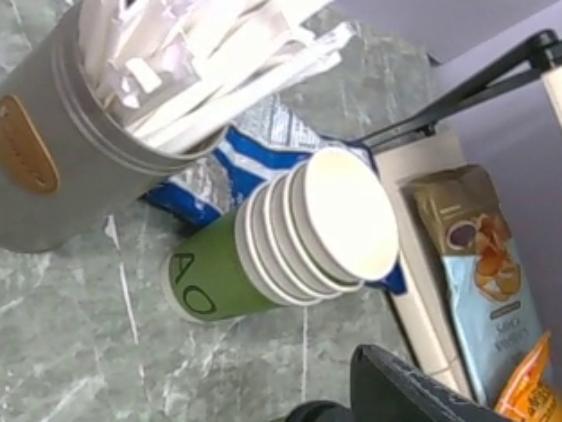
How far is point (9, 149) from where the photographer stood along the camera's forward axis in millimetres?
373

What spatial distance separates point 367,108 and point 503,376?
0.338 meters

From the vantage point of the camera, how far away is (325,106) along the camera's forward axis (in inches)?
31.17

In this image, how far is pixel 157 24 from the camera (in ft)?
0.948

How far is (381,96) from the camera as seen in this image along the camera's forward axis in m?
0.899

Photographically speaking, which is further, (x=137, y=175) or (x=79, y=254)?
(x=79, y=254)

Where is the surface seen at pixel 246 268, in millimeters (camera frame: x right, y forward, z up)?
(-23, 456, -37)

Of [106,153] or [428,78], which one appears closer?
[106,153]

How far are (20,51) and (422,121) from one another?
440 millimetres

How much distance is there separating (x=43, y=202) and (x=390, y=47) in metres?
0.673

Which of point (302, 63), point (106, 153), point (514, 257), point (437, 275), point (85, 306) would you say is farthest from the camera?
point (514, 257)

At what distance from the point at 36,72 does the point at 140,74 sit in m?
0.100

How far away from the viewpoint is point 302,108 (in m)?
0.756

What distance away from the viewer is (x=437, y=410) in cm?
10.4

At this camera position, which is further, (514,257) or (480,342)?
(514,257)

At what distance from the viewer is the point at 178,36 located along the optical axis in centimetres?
29.1

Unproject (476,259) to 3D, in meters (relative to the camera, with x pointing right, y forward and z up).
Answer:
(0.208, 0.788, -0.054)

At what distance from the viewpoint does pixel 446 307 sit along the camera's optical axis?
0.758 metres

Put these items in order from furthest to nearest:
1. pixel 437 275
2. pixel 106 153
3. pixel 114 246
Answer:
pixel 437 275, pixel 114 246, pixel 106 153

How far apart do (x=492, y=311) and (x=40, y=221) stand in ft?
1.815

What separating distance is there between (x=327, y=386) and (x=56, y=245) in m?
0.291

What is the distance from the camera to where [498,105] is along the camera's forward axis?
1.001 meters

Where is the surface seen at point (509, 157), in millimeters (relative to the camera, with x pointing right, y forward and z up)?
(300, 995, 69)
